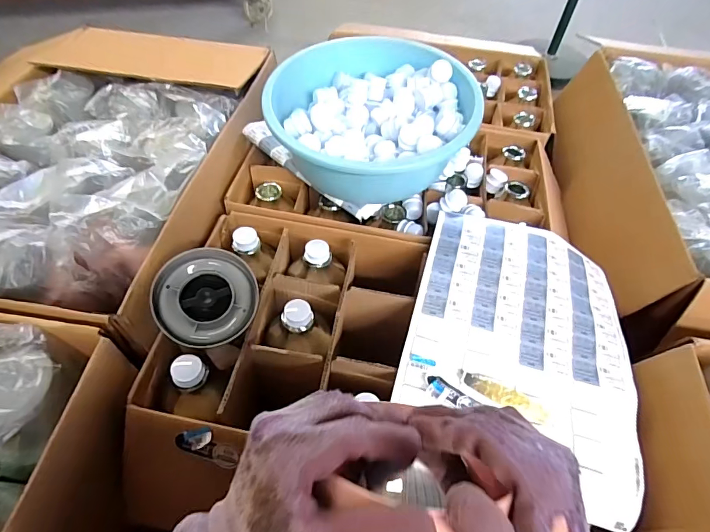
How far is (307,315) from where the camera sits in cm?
63.0

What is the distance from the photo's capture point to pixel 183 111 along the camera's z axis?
82.6 centimetres

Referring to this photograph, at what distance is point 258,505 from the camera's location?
0.215m

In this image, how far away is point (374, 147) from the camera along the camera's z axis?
2.363ft

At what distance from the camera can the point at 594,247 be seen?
86.8 cm

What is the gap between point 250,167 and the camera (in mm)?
843

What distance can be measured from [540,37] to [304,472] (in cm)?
203.5

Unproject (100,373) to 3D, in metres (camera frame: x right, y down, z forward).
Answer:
(-0.296, 0.126, 0.501)

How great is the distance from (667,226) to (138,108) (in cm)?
96.6

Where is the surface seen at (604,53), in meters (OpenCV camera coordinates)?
(0.589, -0.502, 1.017)

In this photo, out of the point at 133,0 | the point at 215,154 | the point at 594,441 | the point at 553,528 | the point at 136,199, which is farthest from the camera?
the point at 133,0

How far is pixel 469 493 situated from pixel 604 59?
1.127 m

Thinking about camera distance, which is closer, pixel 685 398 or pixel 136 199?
pixel 685 398

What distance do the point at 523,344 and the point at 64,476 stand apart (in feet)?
1.896

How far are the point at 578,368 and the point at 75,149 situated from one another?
0.886 m

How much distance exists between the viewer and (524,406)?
0.543 metres

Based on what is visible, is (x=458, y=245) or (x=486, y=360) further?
(x=458, y=245)

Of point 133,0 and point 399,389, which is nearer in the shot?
point 399,389

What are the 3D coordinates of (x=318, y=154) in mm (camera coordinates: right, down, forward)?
(-57, -176, 676)

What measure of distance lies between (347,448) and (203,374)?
0.389 meters

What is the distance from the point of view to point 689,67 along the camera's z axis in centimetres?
98.1

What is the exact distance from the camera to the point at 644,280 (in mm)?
732

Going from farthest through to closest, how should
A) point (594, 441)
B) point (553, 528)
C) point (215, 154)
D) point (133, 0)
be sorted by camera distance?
1. point (133, 0)
2. point (215, 154)
3. point (594, 441)
4. point (553, 528)
